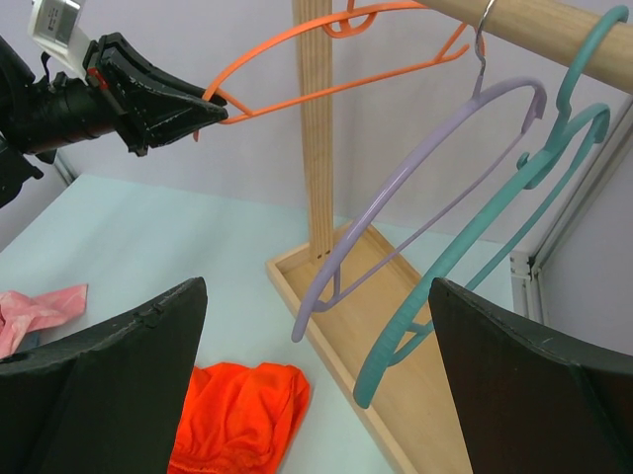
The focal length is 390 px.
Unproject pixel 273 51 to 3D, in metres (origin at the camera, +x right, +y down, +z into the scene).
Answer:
(-0.081, -0.320, 0.653)

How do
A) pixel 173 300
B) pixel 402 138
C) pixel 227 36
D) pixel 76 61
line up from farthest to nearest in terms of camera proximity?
pixel 402 138 > pixel 227 36 > pixel 76 61 > pixel 173 300

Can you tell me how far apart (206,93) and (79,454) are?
392 mm

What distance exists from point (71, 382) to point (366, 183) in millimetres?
774

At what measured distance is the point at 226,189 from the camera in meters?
0.935

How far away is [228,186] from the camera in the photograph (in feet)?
3.031

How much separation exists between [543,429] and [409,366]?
621 mm

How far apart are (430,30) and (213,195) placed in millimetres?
618

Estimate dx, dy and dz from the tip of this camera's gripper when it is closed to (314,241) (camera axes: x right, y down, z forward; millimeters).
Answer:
(-12, -13, 610)

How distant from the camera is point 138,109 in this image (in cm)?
37.8

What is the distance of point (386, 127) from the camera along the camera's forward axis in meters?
0.710

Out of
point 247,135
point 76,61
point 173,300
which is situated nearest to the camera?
point 173,300

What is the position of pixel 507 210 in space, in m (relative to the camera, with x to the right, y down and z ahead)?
(0.377, -0.058, 0.777)

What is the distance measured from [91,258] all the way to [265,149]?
1.485ft

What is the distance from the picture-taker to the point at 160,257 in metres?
0.840

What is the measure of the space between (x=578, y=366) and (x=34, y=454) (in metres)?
0.093

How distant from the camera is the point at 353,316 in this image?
72.6 cm

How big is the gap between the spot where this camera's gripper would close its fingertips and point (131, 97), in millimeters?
321

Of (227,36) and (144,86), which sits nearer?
(144,86)

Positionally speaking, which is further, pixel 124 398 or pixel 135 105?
pixel 135 105

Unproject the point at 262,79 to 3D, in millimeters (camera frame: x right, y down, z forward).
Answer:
(-105, -290, 695)

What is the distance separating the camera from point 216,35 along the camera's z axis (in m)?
0.656

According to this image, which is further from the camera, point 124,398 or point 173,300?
point 173,300

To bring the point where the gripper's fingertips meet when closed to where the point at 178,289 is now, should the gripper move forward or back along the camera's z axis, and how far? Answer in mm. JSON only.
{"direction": "back", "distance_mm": 23}

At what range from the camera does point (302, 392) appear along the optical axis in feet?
1.998

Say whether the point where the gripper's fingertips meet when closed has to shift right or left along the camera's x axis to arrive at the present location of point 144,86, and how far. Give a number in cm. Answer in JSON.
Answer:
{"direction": "left", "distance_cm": 16.6}

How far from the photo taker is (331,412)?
2.032 ft
